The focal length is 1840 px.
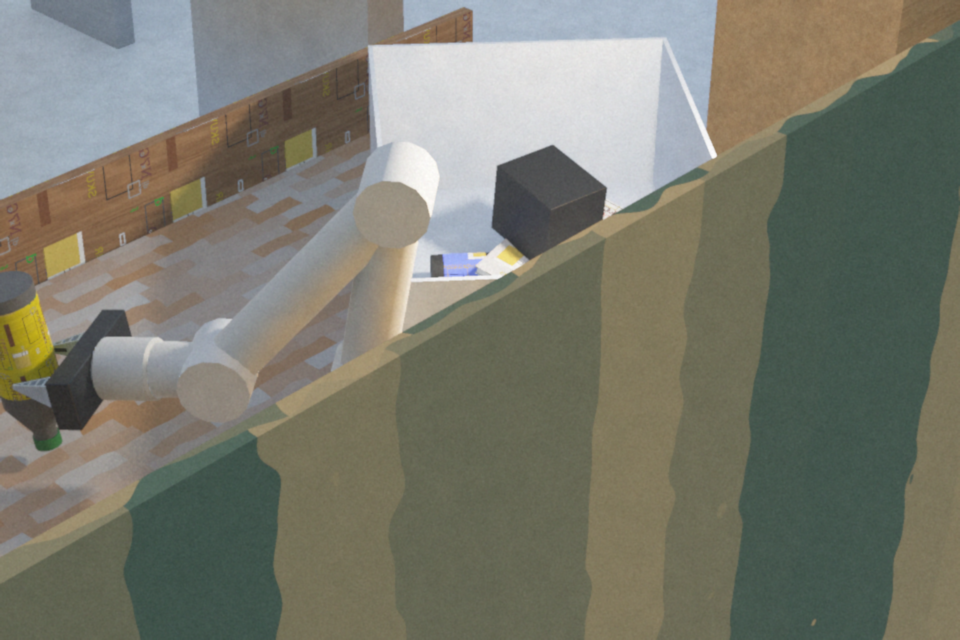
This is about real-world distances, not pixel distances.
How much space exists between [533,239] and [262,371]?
1.217ft

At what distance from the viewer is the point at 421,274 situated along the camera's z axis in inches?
92.98

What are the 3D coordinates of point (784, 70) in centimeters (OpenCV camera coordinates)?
(63.6, -52.1, 383.3)

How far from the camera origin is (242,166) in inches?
101.66

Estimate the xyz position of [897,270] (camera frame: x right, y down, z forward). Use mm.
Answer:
(416, -49, 1828)

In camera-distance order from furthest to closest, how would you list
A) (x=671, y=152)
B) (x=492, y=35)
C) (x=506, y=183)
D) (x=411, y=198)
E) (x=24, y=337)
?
(x=492, y=35) → (x=671, y=152) → (x=506, y=183) → (x=24, y=337) → (x=411, y=198)

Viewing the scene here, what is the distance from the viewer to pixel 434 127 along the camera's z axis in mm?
2501

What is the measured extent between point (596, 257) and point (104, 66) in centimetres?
388.5

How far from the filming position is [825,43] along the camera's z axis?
3.733 meters

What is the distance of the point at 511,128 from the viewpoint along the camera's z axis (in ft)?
8.244

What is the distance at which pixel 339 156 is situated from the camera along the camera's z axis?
8.655ft

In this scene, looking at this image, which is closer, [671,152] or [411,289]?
[411,289]

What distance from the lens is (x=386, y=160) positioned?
1.794 meters

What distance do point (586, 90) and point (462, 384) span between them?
1219 millimetres

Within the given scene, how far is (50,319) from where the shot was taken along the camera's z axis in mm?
2268

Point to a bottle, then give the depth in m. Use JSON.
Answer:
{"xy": [26, 357], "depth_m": 1.920}

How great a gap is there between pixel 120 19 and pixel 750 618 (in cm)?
366.7

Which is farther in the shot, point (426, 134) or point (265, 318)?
point (426, 134)
